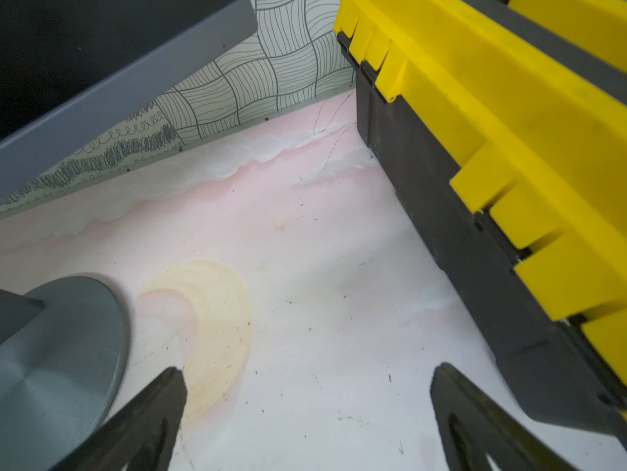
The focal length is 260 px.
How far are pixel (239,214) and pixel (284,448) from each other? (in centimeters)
23.1 cm
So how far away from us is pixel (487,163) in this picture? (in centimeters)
13.5 cm
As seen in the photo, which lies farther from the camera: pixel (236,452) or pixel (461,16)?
pixel (236,452)
